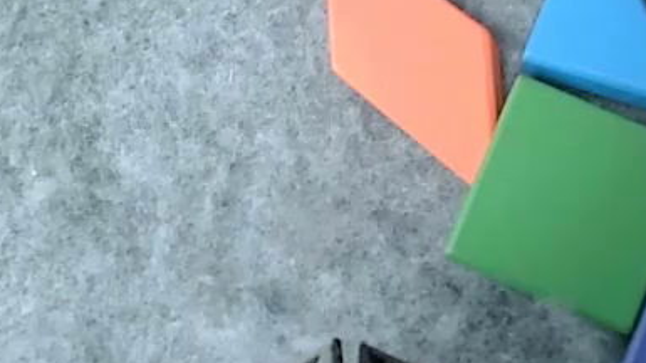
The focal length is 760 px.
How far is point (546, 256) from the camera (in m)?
0.121
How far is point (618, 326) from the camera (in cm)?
11.9
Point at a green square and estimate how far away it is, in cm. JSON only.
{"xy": [579, 190], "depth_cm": 12.1}
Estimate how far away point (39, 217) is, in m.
0.152
